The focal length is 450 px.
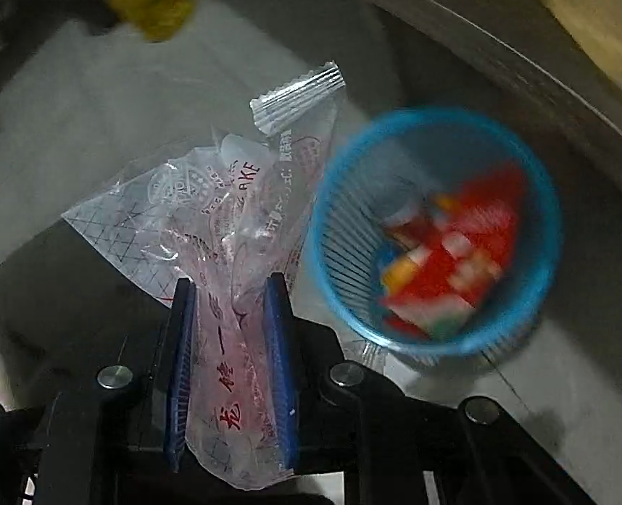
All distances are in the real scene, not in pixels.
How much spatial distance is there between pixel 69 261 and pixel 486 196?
814 mm

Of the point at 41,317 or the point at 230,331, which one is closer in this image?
the point at 230,331

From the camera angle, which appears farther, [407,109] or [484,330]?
[407,109]

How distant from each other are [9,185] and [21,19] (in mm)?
667

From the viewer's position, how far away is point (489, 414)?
0.253 feet

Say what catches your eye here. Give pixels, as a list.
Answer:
- blue mesh trash basket (540, 242)

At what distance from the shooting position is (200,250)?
0.469 feet

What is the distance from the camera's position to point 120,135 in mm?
921

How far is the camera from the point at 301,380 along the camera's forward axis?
0.087 m

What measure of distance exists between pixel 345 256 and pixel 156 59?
2.577 ft

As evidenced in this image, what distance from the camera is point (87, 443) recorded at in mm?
62

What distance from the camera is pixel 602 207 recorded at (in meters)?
0.553

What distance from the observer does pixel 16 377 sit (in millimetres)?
204

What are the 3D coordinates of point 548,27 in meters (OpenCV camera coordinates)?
(0.188, -0.156, 0.270)

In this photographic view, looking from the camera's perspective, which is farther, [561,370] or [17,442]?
[561,370]

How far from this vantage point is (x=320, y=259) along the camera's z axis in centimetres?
44.4

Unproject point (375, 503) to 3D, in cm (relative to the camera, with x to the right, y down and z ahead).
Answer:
(1.1, 3.7, 5.8)

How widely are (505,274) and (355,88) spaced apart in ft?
1.550
